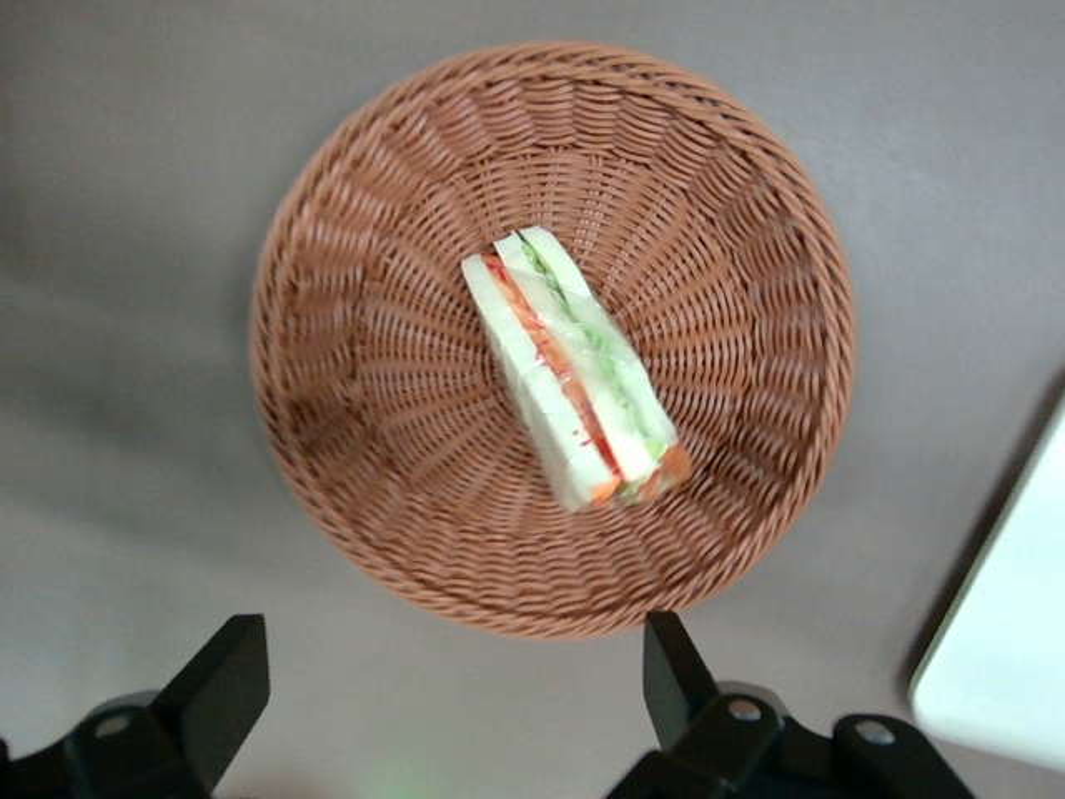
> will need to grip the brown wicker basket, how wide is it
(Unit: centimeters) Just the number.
28.7
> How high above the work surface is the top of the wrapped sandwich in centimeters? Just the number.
12.3
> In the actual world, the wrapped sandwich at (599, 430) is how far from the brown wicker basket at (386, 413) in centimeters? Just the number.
15.3
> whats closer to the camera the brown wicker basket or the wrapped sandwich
wrapped sandwich
